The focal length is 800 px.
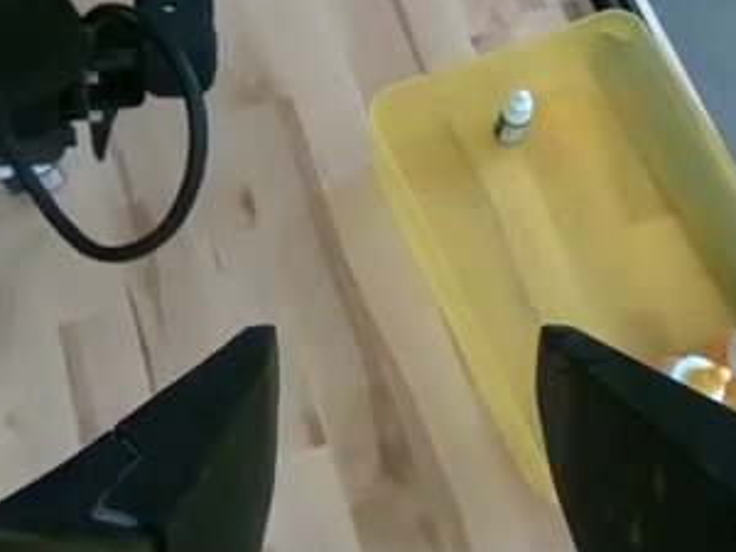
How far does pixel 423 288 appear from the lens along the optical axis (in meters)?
0.49

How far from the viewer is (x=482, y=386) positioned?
47.6cm

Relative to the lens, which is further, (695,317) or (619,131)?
(619,131)

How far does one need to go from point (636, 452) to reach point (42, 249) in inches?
17.88

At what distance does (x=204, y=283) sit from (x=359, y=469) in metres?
0.14

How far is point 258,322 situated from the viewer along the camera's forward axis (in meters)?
0.48

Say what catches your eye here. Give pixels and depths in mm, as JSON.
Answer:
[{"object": "tray", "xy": [602, 234], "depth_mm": 514}]

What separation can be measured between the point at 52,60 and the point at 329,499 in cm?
27.9

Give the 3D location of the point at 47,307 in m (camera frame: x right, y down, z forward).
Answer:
(-0.189, 0.018, 0.469)

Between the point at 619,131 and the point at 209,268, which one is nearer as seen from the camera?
the point at 209,268

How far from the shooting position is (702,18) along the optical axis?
1.62 meters

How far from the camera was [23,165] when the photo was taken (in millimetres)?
321

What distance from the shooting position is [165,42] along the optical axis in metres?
0.37

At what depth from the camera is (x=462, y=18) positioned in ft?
1.82

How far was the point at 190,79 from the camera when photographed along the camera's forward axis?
373 millimetres

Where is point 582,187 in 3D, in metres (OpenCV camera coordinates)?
(0.139, -0.058, 0.523)

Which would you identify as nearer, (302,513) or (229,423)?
(229,423)

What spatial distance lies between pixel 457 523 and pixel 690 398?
386mm
